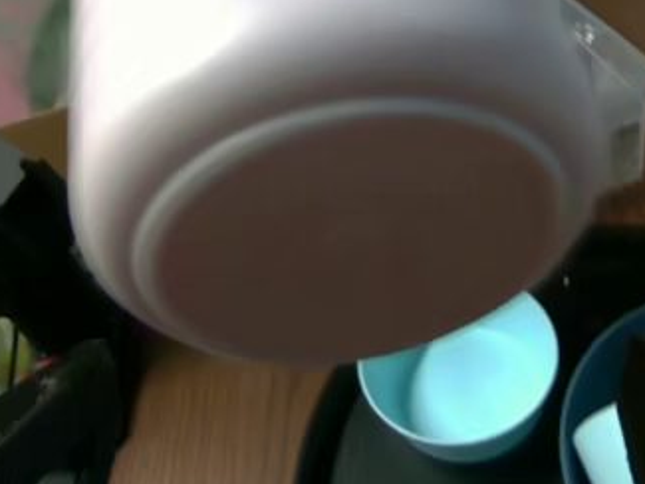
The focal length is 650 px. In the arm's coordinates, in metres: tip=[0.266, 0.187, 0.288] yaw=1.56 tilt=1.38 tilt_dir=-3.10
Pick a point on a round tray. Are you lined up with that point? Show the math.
Round tray: pixel (366, 475)
Where the gripper would land if lowered straight down: (361, 392)
Offset right in the picture ≈ -0.075 m
Offset up in the picture ≈ 0.144 m (as if seen from straight overhead; perspective puts the point's pixel below the landing spot)
Picture right, in the arm's axes = (cos(yaw), sin(yaw)) = (cos(1.56), sin(1.56)) = (0.011, 1.000)
Picture up, in the arm's axes = (-sin(yaw), cos(yaw)) = (-1.000, 0.011)
Move = offset right × picture right + offset up × picture up = -0.075 × (0.011, 1.000) + 0.144 × (-1.000, 0.011) = (-0.145, -0.073) m
Goal = tip + move = (0.266, 0.187) + (-0.145, -0.073) = (0.121, 0.114) m
Distance to move = √((-0.145)² + (-0.073)²) = 0.162 m
Lined up (within 0.02 m)? 0.162 ≥ 0.02, so no
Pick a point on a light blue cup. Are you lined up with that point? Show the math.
Light blue cup: pixel (455, 389)
Where the gripper would land if lowered straight down: (361, 392)
Offset right in the picture ≈ -0.015 m (as if seen from straight overhead; perspective puts the point's pixel right of the landing spot)
Offset up in the picture ≈ 0.193 m
Picture right, in the arm's axes = (cos(yaw), sin(yaw)) = (cos(1.56), sin(1.56)) = (0.011, 1.000)
Picture up, in the arm's axes = (-sin(yaw), cos(yaw)) = (-1.000, 0.011)
Move = offset right × picture right + offset up × picture up = -0.015 × (0.011, 1.000) + 0.193 × (-1.000, 0.011) = (-0.193, -0.013) m
Goal = tip + move = (0.266, 0.187) + (-0.193, -0.013) = (0.073, 0.174) m
Distance to move = √((-0.193)² + (-0.013)²) = 0.193 m
Lined up (within 0.02 m)? 0.193 ≥ 0.02, so no
